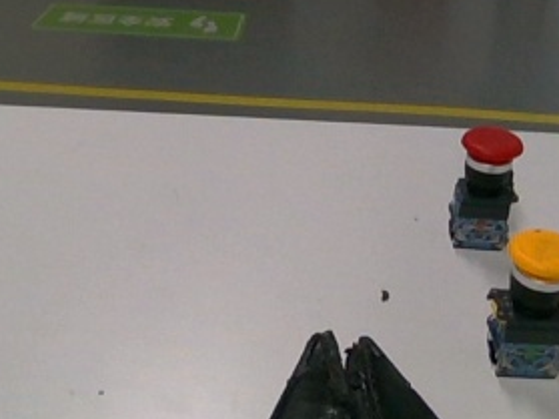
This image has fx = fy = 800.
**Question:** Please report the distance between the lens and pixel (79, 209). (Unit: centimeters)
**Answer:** Approx. 54.9 centimeters.

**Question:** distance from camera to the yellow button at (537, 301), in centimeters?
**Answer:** Approx. 39.8 centimeters.

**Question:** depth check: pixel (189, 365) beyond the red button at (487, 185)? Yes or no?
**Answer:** No.

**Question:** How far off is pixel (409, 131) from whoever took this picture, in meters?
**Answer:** Approx. 0.650 meters.

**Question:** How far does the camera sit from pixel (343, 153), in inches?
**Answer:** Approx. 24.4 inches.

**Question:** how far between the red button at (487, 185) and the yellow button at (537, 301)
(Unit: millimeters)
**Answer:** Approx. 116 millimeters.

